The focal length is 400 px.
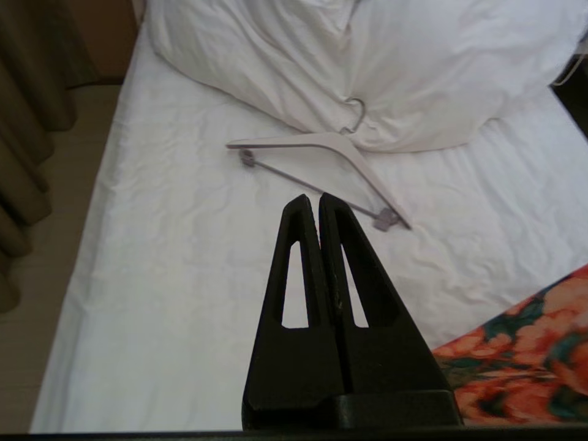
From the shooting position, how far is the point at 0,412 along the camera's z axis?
1.08m

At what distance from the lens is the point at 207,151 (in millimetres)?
920

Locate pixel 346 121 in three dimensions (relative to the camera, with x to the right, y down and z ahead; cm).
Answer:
(11.6, -22.4, 90.8)

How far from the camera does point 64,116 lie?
1.65 m

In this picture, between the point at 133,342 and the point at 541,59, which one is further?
the point at 541,59

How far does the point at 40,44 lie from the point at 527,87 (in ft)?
5.36

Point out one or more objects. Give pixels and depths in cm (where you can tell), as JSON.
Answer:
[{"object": "thicker grey-white flat hanger", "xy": [328, 144]}, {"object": "shirt", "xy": [561, 355]}, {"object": "pillows", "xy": [378, 61], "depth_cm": 85.2}]

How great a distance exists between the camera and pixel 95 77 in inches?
75.14

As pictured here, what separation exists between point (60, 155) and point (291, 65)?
1356 mm

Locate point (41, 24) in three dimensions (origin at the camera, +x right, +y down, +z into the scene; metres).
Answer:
(-1.019, -0.790, 1.561)

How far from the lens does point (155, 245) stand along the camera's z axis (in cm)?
76.5

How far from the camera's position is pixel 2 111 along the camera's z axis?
1.29 metres

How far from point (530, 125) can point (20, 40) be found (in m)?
1.64

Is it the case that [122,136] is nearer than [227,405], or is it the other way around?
[227,405]

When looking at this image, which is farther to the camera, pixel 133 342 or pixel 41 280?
pixel 41 280

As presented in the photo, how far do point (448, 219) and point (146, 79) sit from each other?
0.83 metres

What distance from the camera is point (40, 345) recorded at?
121.8 centimetres

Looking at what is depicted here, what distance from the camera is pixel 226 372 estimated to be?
632 mm
